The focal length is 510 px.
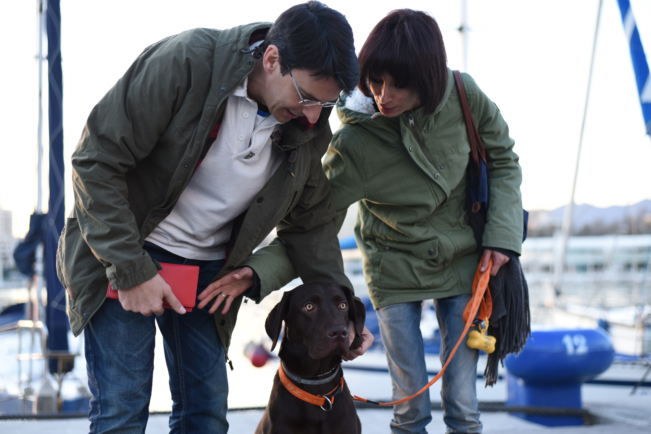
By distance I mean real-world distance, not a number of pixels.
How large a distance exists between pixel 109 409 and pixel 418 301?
1312 mm

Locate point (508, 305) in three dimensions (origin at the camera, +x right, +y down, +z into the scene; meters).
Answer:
(0.81, 0.39, 2.25)

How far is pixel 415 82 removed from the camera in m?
1.95

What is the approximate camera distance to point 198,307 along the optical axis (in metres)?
1.80

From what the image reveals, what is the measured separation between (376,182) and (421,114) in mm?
347

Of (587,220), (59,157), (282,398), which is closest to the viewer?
(282,398)

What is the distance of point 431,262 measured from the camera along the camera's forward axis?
2.22m

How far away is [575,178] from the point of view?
10406 millimetres

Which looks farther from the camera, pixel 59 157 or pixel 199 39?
pixel 59 157

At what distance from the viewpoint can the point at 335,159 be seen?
230 centimetres

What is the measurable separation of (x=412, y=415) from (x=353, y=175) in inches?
41.8

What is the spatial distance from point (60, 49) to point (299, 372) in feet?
18.4

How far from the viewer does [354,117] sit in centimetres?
225

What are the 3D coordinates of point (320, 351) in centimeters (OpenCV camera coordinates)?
(-2, 51, 193)

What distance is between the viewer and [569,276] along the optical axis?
606 inches

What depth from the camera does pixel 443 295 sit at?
7.30 ft

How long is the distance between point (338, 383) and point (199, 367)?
55 centimetres

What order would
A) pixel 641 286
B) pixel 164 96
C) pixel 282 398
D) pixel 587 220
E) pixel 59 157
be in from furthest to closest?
pixel 587 220
pixel 641 286
pixel 59 157
pixel 282 398
pixel 164 96

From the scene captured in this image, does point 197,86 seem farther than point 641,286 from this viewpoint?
No

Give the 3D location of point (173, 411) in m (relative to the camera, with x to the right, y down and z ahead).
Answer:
(-0.58, 0.74, 1.96)

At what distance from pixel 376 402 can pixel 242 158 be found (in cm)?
116

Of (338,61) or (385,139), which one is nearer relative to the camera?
(338,61)

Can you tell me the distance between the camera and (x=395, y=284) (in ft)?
7.38
